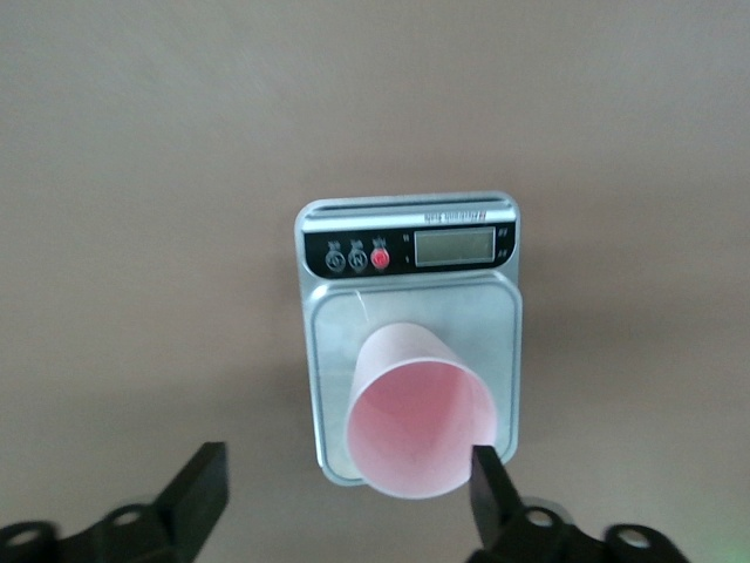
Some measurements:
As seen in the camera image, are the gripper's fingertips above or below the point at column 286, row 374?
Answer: Below.
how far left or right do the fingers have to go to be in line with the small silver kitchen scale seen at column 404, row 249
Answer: Right 27 millimeters.
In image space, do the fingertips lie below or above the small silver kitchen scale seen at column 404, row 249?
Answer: Below.
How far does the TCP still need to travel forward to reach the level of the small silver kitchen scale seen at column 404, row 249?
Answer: 143 millimeters.
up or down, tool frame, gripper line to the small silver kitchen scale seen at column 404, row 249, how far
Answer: Up 75 millimeters.
